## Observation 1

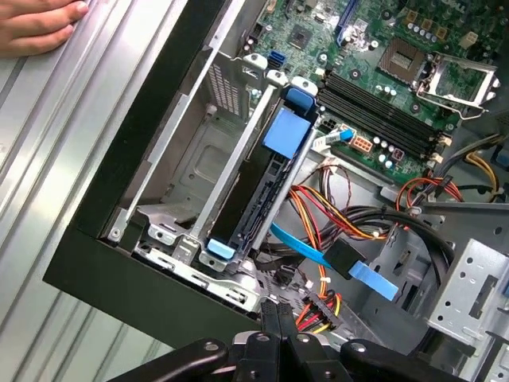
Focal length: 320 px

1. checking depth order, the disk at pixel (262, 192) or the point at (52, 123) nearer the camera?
disk at pixel (262, 192)
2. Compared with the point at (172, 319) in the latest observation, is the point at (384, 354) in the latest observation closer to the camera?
yep
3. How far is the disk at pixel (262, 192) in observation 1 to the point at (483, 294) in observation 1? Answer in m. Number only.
0.152
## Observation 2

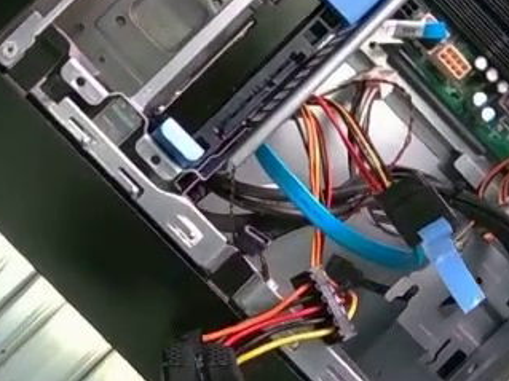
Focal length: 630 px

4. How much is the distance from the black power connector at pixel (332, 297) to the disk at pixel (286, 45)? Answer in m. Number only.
0.084
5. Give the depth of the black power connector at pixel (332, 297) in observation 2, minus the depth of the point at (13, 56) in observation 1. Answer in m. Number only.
-0.132
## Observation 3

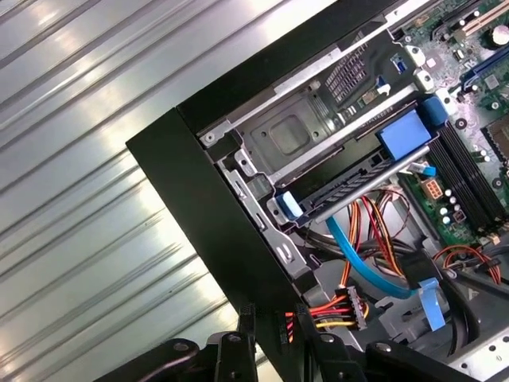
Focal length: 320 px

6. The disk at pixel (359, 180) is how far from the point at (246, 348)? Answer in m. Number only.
0.136
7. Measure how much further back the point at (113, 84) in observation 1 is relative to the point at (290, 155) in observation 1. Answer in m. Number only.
0.155
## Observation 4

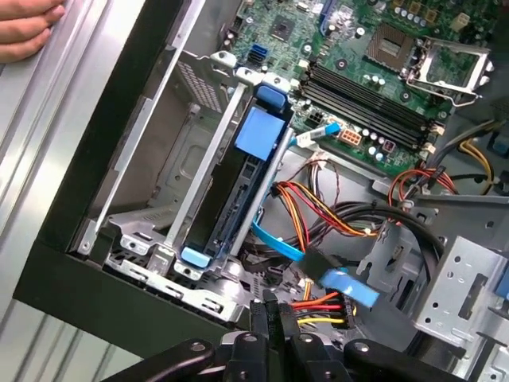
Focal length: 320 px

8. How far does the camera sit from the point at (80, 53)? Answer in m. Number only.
0.342
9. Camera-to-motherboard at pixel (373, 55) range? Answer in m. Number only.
0.326
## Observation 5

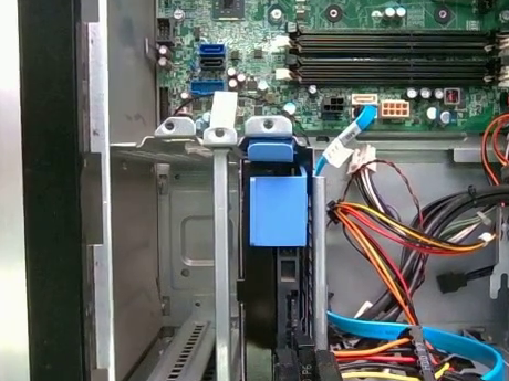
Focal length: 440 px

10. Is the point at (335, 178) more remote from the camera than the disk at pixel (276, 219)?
yep
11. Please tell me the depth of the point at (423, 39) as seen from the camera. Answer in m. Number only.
0.291
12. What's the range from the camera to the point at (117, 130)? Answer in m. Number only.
0.241
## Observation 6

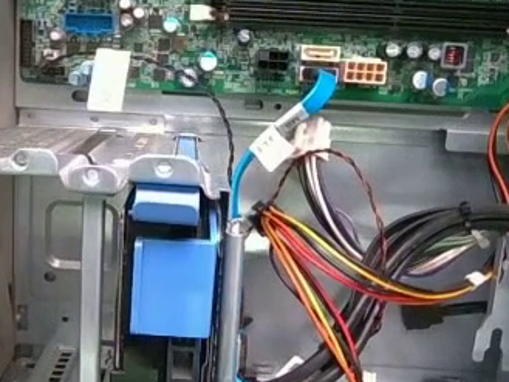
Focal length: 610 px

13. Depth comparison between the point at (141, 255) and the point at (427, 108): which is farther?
point at (427, 108)
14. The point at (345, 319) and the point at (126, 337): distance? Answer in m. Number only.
0.125
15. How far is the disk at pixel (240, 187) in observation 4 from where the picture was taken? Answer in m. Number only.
0.192
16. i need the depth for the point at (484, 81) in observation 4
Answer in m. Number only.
0.300
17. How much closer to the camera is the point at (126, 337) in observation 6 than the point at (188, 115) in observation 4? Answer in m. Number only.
0.174
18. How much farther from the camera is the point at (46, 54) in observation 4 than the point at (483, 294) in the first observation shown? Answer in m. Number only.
0.146
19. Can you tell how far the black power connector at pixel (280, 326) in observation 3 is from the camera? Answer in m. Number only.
0.173
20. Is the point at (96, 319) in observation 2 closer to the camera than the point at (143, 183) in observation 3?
yep
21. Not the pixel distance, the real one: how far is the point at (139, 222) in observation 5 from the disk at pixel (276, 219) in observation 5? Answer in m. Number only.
0.138
